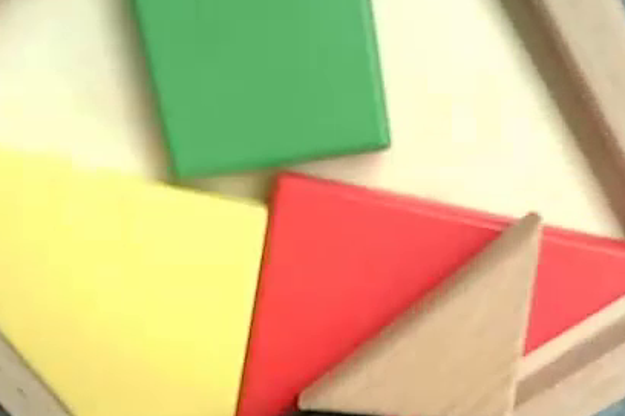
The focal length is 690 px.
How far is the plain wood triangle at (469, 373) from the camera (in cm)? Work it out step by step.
Physical span: about 2.4 cm
Opposite edges: (414, 305), (502, 415)
Span in pixels = sqrt((502 - 414)^2 + (415 - 305)^2) = 141 px
Depth = focal length * physical span / span in pixels = 690 * 2.4 / 141 = 11.7 cm
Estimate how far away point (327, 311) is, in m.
0.115
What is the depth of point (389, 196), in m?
0.112
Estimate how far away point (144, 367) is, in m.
0.117
